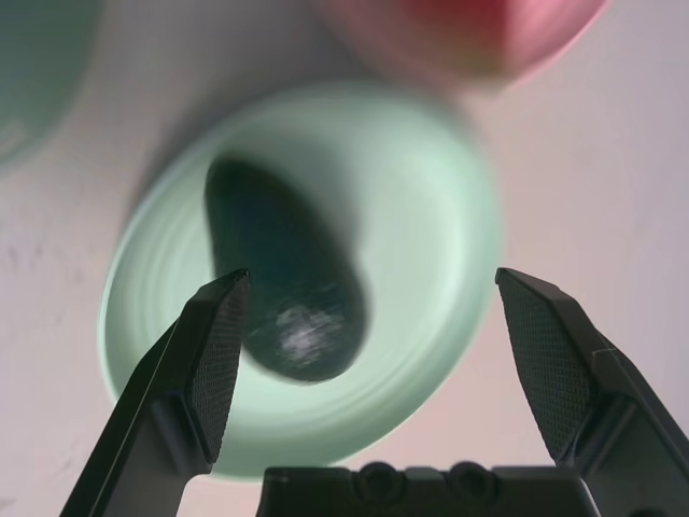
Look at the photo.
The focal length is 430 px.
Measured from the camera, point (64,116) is 5.4 in away.
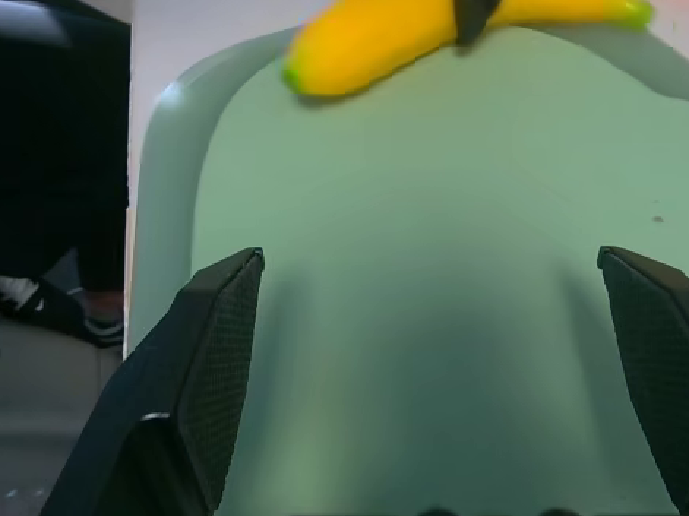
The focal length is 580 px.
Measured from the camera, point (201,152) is 8.1 in away.
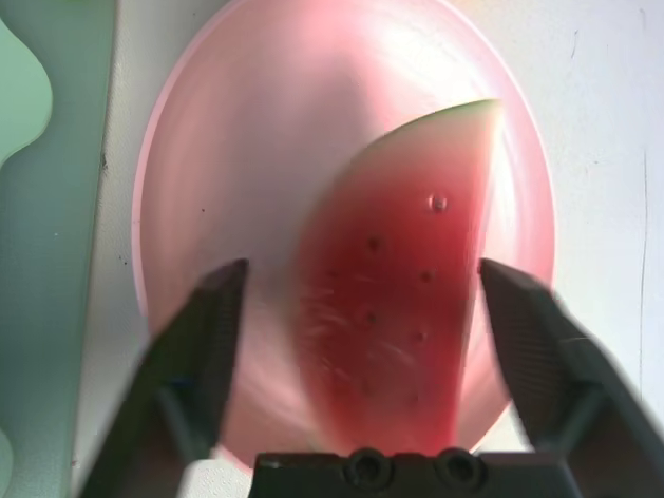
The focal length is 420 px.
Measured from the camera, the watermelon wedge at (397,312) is 4.8 in away.
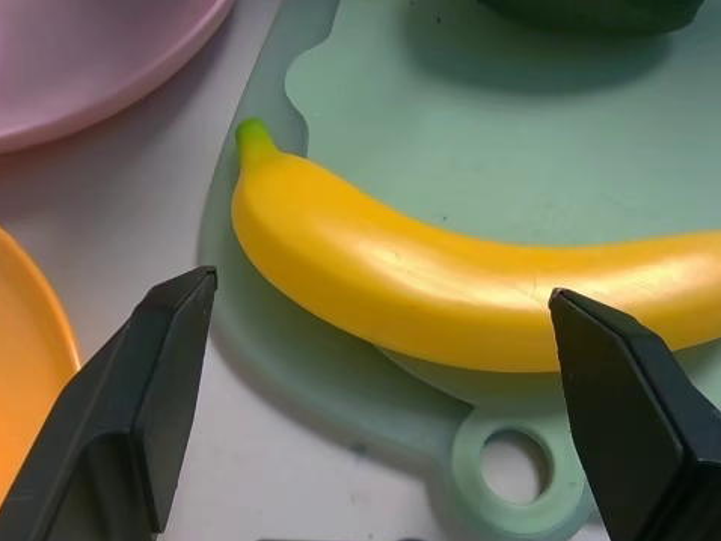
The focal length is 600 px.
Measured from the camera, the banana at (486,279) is 5.8 in away.
